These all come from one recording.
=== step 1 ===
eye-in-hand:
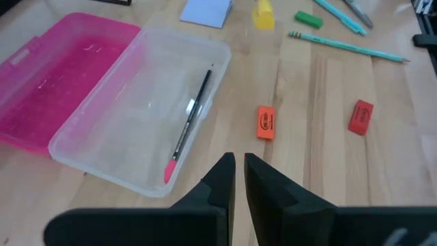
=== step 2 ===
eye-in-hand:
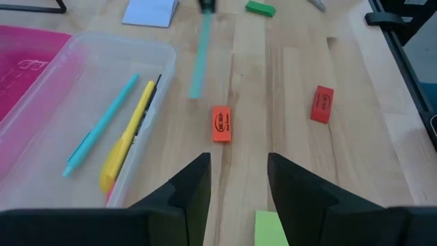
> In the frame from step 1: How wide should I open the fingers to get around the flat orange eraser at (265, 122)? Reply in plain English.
A gripper closing on the flat orange eraser at (265, 122) needs an opening of about 0.8 in.
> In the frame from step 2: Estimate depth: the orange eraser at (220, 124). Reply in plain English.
Judging by eye, the orange eraser at (220, 124) is 9.6 in from the camera.
